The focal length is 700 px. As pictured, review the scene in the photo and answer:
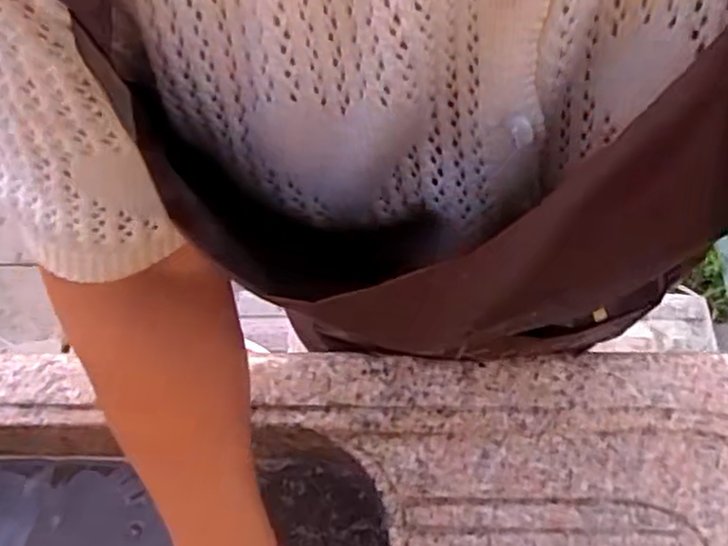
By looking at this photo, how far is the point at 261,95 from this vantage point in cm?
21.1

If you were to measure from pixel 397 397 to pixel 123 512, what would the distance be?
9.41 inches

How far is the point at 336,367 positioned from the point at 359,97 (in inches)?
12.11

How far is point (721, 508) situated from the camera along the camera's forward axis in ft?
1.528

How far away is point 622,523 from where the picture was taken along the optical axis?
472 millimetres

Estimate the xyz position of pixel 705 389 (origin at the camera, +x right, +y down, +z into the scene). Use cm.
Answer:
(22.1, 7.2, 47.4)

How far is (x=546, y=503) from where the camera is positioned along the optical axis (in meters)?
0.477

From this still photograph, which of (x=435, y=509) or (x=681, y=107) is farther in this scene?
(x=435, y=509)

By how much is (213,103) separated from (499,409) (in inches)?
12.80

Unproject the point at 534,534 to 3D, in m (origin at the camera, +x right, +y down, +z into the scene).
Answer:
(0.108, 0.163, 0.474)

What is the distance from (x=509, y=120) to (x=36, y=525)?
50.5cm

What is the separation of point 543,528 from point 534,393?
8.4cm

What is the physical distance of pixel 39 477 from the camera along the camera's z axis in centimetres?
56.6

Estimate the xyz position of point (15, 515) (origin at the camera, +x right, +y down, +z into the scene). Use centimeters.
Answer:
(-26.9, 18.3, 55.4)

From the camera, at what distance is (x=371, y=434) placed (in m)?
0.486

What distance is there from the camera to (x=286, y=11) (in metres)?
0.185

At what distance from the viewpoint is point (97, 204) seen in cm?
27.6

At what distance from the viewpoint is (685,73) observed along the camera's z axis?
0.624 feet

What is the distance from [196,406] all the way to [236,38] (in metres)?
0.245
